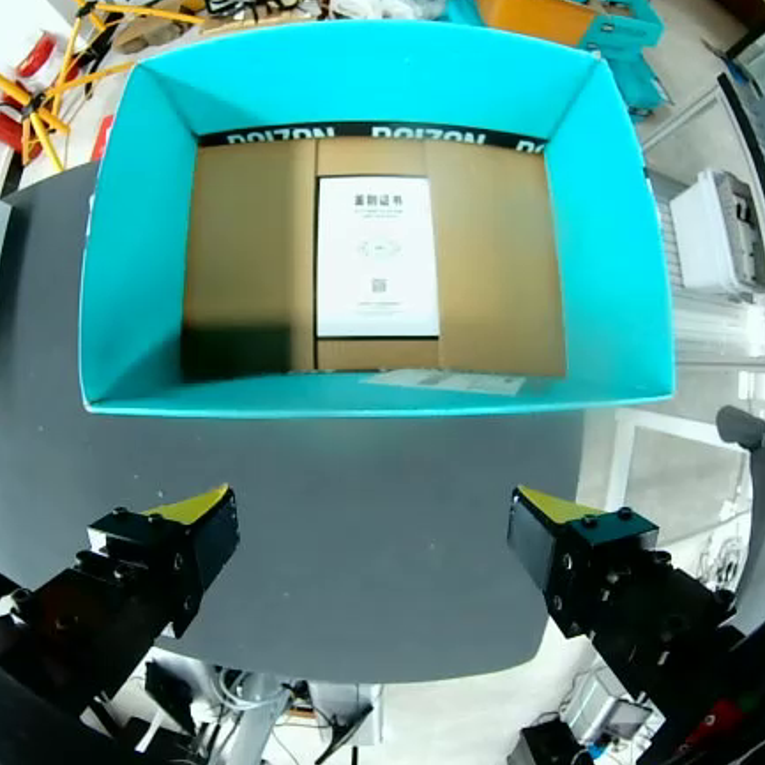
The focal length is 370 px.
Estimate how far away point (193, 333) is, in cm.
33.9
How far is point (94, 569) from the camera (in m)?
0.05
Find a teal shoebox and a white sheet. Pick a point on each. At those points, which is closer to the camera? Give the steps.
Teal shoebox: at (129, 248), depth ≈ 23.8 cm
White sheet: at (377, 255), depth ≈ 34.4 cm
Compare the depths: 23.8 < 34.4
Closer to the camera: teal shoebox
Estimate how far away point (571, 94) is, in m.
0.24
